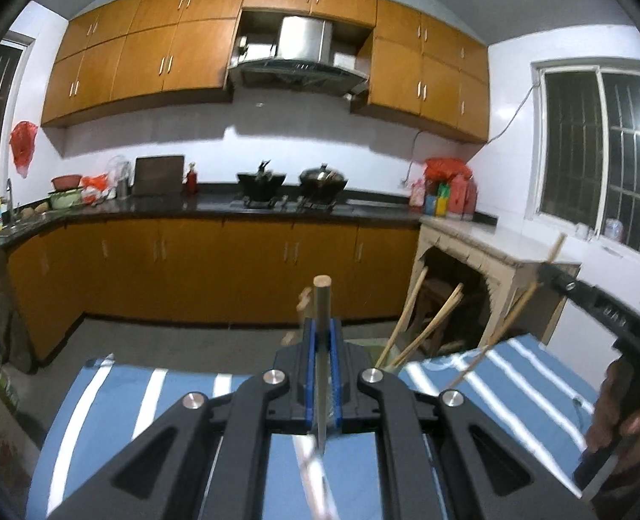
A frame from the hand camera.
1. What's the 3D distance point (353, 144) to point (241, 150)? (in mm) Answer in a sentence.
The distance from point (353, 144) to point (241, 150) is 854 mm.
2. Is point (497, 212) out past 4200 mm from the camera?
Nope
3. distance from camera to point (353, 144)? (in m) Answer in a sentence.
Along the camera's viewing axis, point (353, 144) is 1.867 m out.
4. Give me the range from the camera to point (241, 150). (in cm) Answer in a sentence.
The distance from the camera to point (241, 150) is 171.0 cm.
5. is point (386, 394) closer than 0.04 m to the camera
Nope
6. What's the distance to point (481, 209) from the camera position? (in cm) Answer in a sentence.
The range from the camera to point (481, 209) is 187.6 cm.
